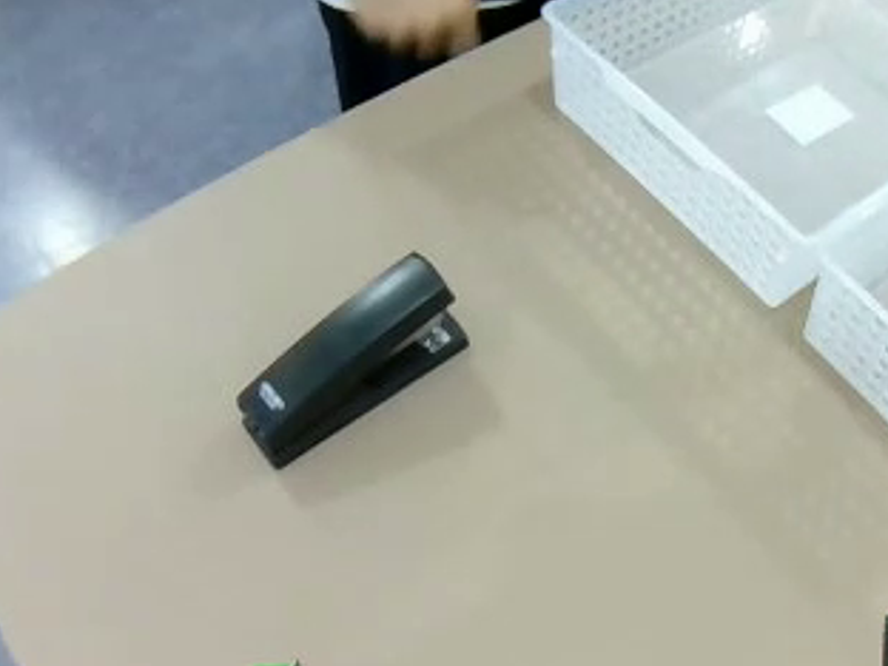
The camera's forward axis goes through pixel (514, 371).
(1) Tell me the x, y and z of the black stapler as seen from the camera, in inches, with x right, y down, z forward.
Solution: (-2.4, -0.7, 18.8)
